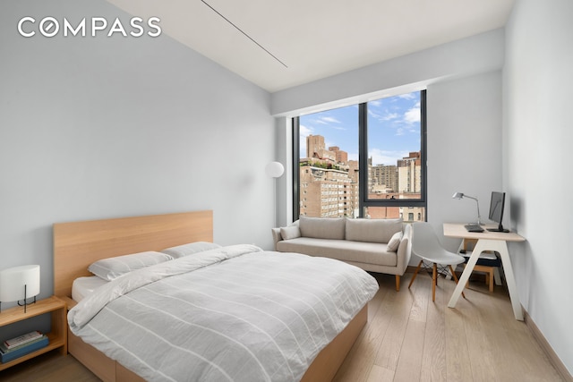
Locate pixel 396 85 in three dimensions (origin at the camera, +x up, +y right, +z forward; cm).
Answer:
(146, 152, 373)

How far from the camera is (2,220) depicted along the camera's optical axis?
196 centimetres

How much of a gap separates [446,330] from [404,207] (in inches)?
87.0

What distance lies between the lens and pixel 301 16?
2.84m

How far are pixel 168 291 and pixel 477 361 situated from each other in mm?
2122

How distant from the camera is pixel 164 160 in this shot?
121 inches

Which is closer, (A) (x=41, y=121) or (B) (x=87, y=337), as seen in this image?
(B) (x=87, y=337)

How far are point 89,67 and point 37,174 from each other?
106cm

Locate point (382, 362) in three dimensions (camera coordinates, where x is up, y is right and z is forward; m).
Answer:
(-1.16, 0.65, 1.82)

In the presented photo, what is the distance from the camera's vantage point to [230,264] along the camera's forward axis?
2396mm

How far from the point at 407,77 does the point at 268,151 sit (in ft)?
7.97

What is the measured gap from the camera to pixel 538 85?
211 cm

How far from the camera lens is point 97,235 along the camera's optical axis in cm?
243

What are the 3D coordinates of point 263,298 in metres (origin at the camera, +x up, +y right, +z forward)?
(-0.63, -0.13, 1.59)

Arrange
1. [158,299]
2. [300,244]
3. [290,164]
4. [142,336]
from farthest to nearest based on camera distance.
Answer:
1. [290,164]
2. [300,244]
3. [158,299]
4. [142,336]

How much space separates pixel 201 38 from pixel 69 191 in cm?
220

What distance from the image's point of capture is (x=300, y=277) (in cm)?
196

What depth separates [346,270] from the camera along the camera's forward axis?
7.17 feet

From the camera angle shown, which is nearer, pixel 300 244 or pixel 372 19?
pixel 372 19

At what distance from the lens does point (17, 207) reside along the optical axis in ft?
6.68

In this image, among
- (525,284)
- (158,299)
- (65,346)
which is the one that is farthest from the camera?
(525,284)

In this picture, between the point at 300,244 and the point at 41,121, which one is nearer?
the point at 41,121

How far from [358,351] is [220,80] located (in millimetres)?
3631
